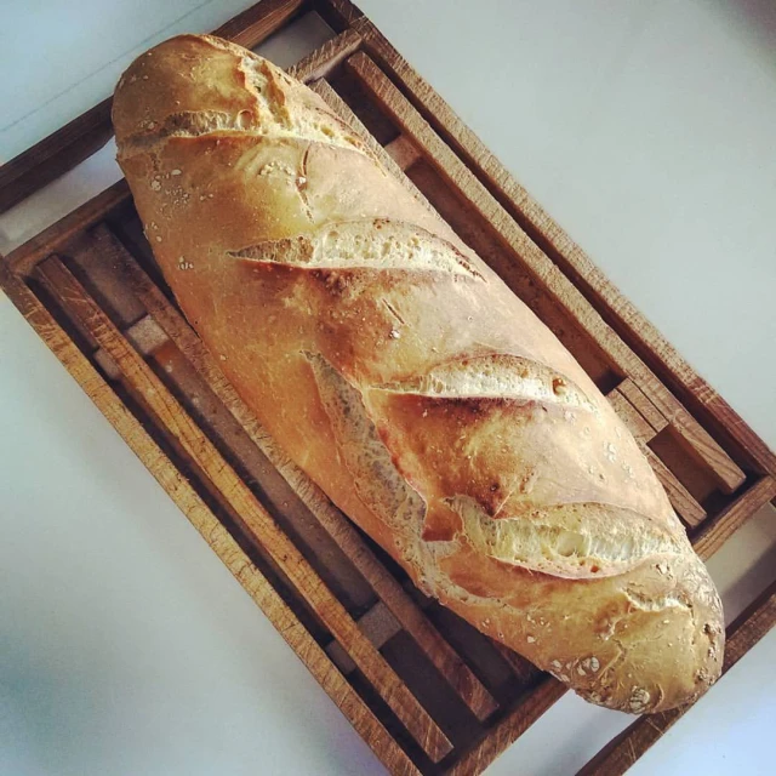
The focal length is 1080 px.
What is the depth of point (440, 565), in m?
0.448
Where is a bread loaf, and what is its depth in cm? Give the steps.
Location: (414, 380)
Edge pixels: (132, 64), (695, 695)
Size in the image = √((695 − 132)² + (695 − 64)²) = 846 px
Actual size ≈ 35.0 cm
Depth = focal length × actual size / size in the image = 1080 × 35.0 / 846 = 44.7 cm
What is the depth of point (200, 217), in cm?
46.2
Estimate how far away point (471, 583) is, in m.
0.443
